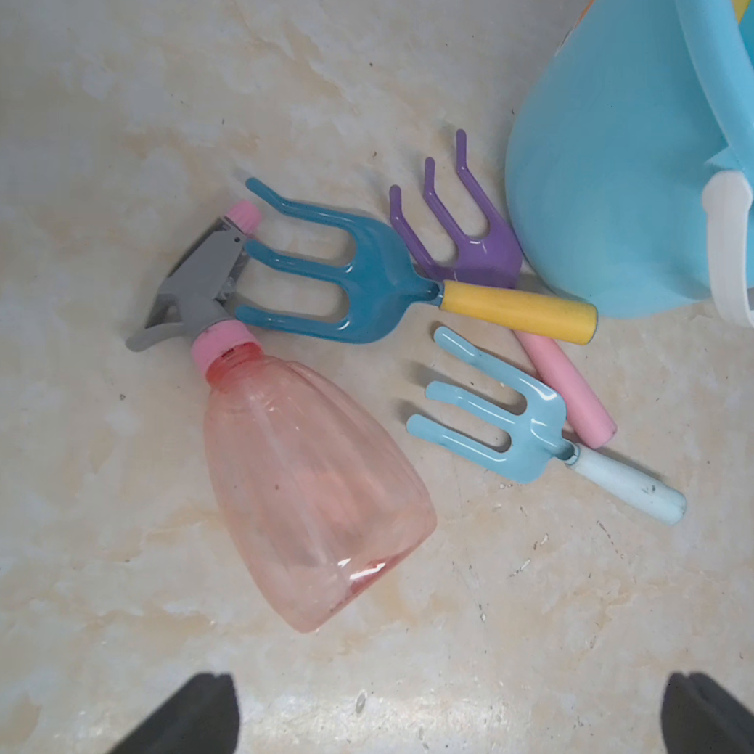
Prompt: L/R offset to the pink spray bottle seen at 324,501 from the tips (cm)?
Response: Left by 4.5 cm.

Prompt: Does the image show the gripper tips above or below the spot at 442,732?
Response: Above.

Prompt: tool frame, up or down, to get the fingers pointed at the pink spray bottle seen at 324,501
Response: Down.

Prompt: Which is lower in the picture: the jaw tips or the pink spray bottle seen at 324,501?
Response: The jaw tips.

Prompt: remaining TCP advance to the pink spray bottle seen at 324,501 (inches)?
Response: 3.9 in.

